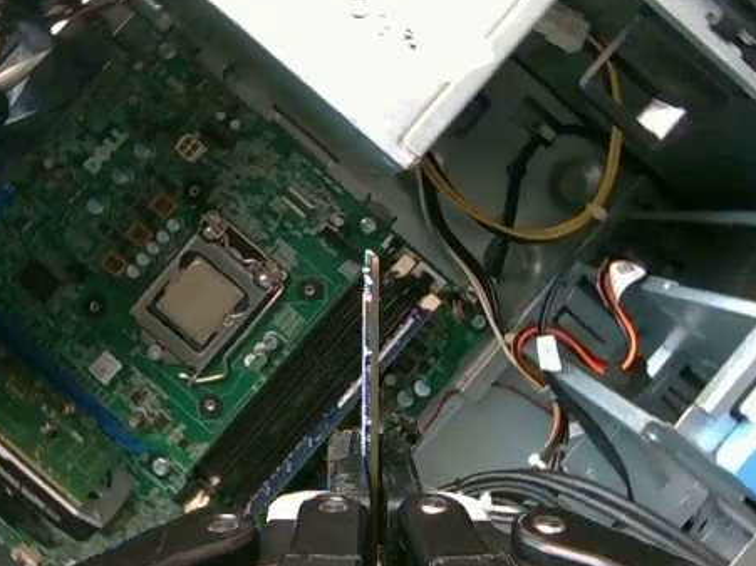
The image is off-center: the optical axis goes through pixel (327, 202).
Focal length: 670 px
Question: xyz of the square silver processor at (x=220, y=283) relative to the camera, in millimeters, axes x right, y up, z backward.
Answer: (-52, -40, -322)

